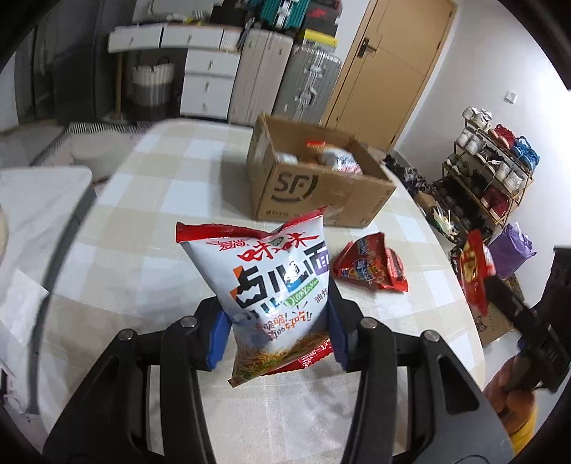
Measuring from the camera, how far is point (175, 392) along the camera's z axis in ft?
0.16

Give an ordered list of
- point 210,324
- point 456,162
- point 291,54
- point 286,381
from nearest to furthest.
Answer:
point 210,324 → point 286,381 → point 291,54 → point 456,162

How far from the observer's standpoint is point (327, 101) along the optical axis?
1.56 m

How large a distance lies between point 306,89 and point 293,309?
178.5 cm

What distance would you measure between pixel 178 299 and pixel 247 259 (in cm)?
20.6

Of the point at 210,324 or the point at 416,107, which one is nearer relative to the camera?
the point at 210,324

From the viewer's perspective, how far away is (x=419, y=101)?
81.19 inches

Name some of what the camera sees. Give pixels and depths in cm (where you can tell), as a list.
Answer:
- open cardboard box [314, 189]
- wooden door [385, 64]: 167.5 cm
- round table [150, 200]: 33.6 cm
- shoe rack [489, 167]

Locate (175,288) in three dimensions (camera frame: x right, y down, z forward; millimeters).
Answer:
(-133, 81, 256)

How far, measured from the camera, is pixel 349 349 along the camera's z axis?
0.238 feet

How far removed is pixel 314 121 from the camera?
1.70m

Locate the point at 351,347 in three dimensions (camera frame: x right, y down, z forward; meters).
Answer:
(0.028, 0.047, 0.073)

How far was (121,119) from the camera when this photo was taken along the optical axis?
1.47 meters

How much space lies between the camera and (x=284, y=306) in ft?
0.30

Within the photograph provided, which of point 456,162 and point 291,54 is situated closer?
point 291,54

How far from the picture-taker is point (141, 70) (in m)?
1.16

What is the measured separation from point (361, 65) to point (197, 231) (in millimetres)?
2482

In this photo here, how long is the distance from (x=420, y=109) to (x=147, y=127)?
10.226 ft
